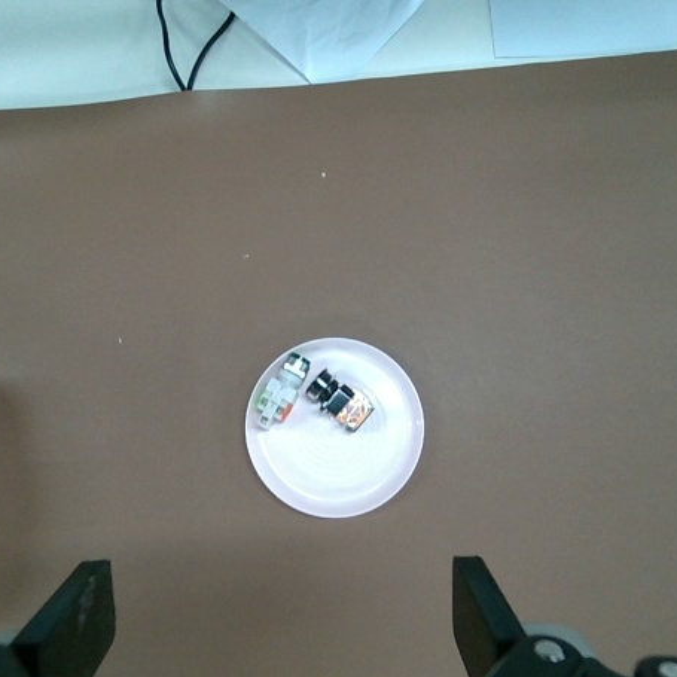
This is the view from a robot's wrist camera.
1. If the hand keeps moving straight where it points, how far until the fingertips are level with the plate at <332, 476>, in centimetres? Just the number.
42.7
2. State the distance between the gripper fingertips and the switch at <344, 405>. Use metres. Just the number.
0.432
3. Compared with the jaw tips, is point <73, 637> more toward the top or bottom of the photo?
bottom
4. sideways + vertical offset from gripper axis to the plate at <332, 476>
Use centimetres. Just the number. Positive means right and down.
2.7, 11.3
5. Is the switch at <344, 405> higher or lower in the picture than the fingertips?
higher
